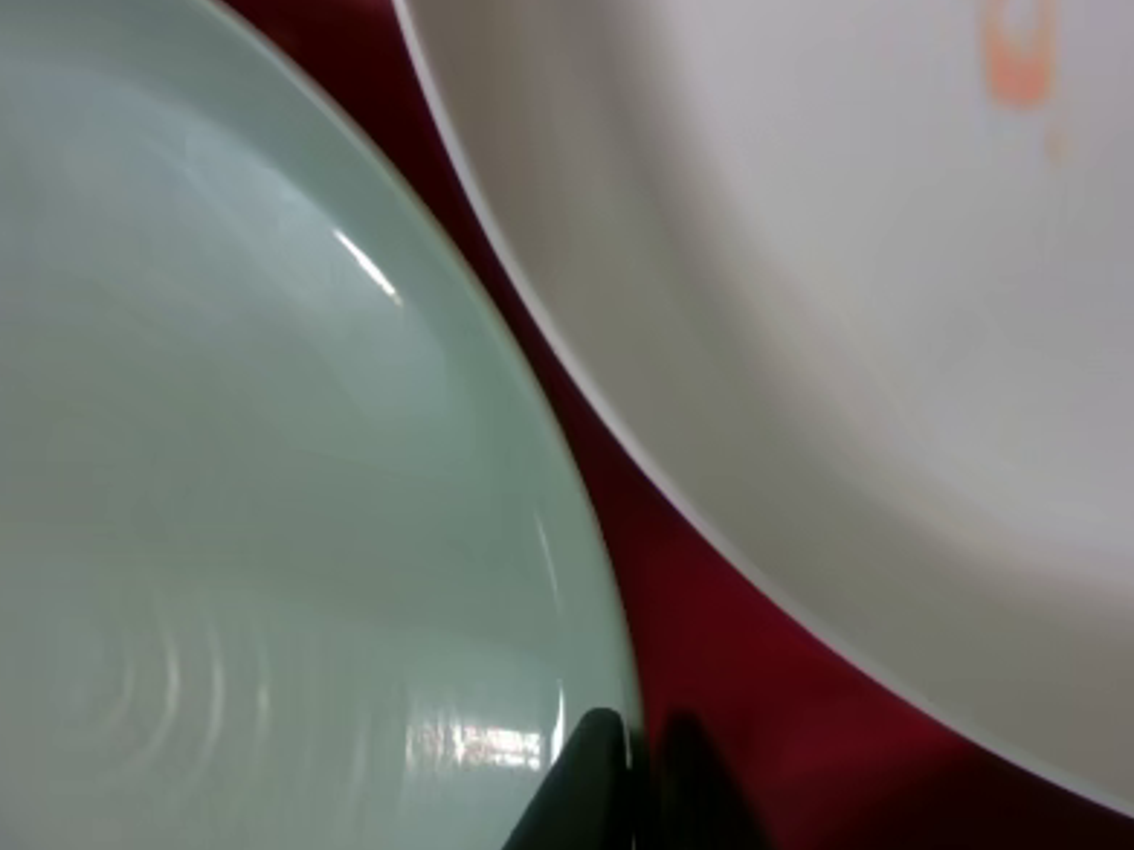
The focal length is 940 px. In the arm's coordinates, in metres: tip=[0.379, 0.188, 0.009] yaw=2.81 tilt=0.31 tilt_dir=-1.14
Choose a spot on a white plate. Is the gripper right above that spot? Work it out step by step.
White plate: pixel (1086, 369)
Going straight down, the gripper lands at: (670, 677)
Gap right in the image ≈ 0.042 m
Gap up in the image ≈ 0.039 m
Image right, in the arm's axes = (cos(yaw), sin(yaw)) = (cos(2.81), sin(2.81)) = (-0.946, 0.326)
Image up, in the arm's axes = (-sin(yaw), cos(yaw)) = (-0.326, -0.946)
Move = gap right · image right + gap up · image up = 0.042 · (-0.946, 0.326) + 0.039 · (-0.326, -0.946) = (-0.052, -0.023) m
Goal = tip + move = (0.379, 0.188) + (-0.052, -0.023) = (0.327, 0.165) m
Length of the move = √((-0.052)² + (-0.023)²) = 0.057 m
Lined up (within 0.02 m)? 0.057 ≥ 0.02, so no
